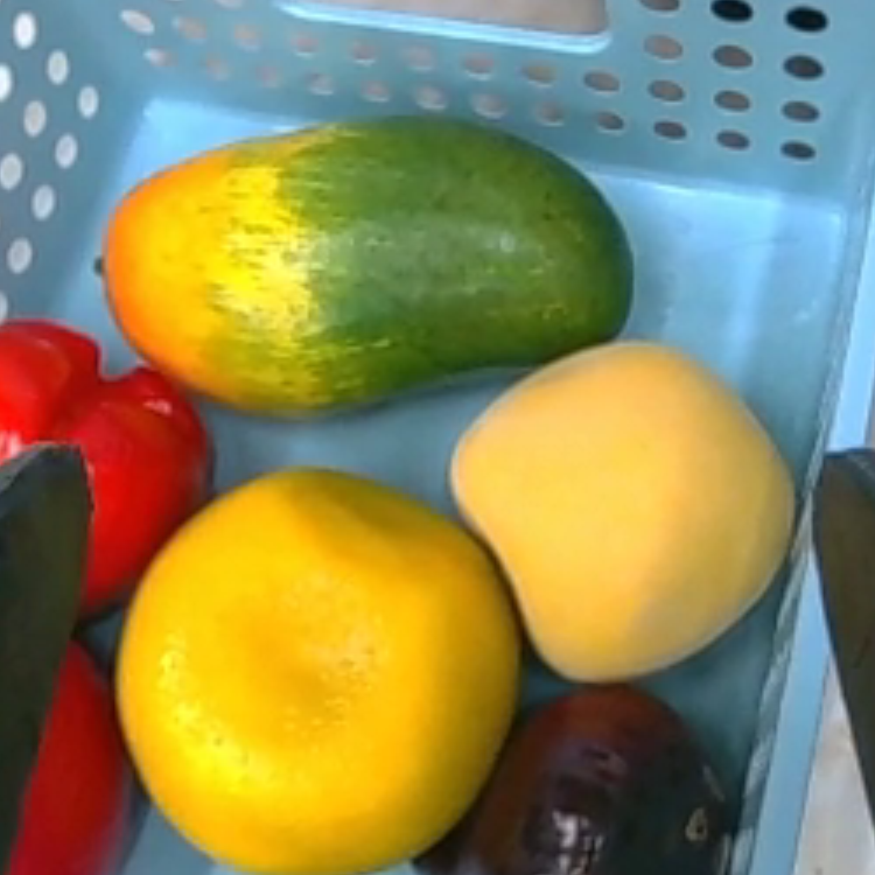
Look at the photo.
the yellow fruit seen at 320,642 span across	7.3 cm.
